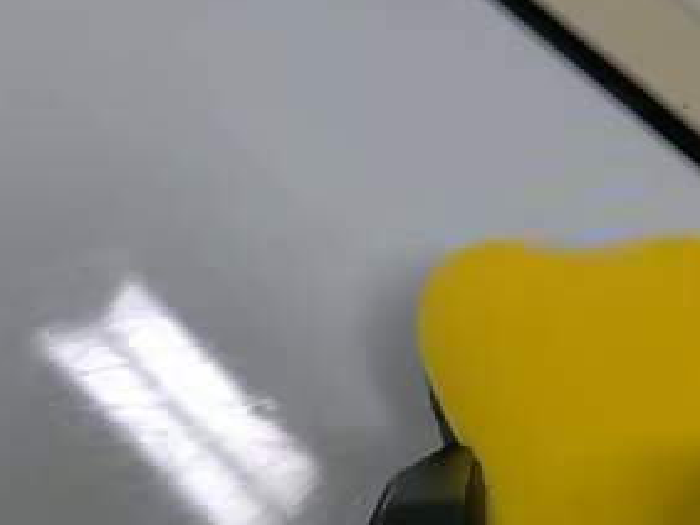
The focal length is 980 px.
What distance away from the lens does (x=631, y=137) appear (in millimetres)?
123

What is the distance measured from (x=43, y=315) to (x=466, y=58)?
0.062m

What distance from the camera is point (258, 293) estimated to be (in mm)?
124

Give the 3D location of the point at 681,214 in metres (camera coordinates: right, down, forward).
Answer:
(0.041, -0.006, 0.118)

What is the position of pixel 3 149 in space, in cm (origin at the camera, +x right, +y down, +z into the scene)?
(-4.3, -1.4, 13.3)

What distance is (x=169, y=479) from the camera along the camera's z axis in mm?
117

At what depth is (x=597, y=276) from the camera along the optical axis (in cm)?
9.9

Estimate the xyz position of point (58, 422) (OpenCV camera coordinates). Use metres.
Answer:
(-0.034, 0.019, 0.121)

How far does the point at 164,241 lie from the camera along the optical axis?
0.417 feet

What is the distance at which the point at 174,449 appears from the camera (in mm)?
118

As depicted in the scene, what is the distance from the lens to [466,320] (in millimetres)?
99

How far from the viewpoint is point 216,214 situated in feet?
0.419

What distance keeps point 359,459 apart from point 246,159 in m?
0.041

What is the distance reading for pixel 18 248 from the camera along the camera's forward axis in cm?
12.9

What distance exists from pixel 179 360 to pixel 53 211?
2.5 centimetres

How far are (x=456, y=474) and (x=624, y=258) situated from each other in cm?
3.1

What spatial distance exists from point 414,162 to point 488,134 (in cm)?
1.0

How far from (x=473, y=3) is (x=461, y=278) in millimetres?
47
